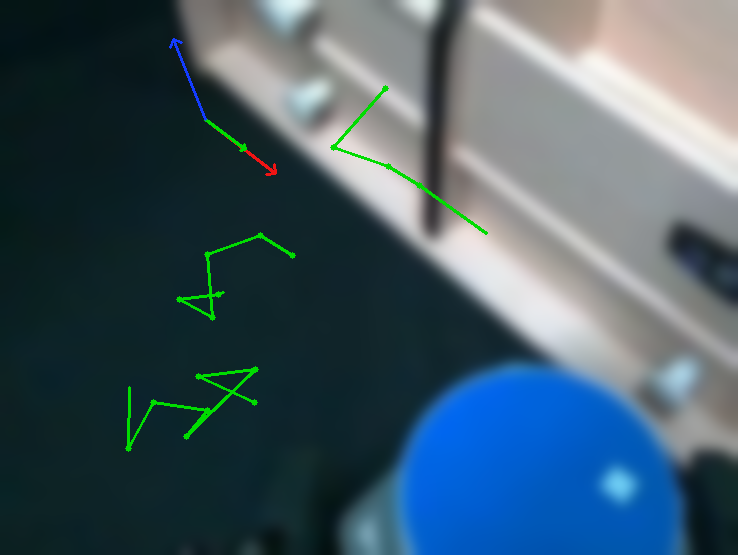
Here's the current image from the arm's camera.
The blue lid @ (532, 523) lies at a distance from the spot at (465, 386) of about 3.0 cm.
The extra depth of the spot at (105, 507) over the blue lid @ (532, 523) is 6.2 cm.
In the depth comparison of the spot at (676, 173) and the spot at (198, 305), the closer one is the spot at (676, 173).
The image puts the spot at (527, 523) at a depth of 17.3 cm.
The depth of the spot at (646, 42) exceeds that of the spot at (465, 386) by 5.0 cm.
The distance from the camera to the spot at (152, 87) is 31.4 cm.
